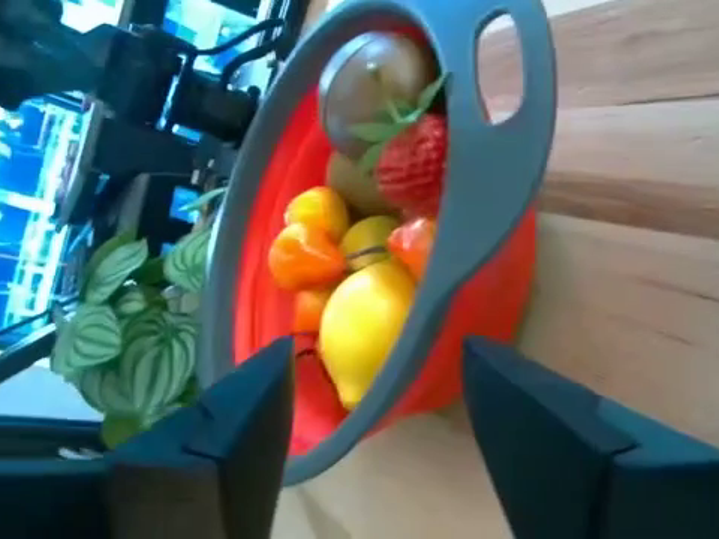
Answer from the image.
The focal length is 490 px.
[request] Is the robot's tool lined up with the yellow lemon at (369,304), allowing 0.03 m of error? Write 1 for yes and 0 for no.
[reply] 1
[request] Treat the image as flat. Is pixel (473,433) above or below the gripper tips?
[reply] below
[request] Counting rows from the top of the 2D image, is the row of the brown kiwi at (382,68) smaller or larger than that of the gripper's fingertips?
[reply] smaller
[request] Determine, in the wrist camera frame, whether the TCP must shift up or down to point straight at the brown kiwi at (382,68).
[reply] up
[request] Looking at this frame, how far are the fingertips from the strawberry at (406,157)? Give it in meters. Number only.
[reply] 0.062
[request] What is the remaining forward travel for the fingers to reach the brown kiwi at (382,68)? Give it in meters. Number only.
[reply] 0.089
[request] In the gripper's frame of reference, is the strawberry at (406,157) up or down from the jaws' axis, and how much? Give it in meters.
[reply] up 0.036
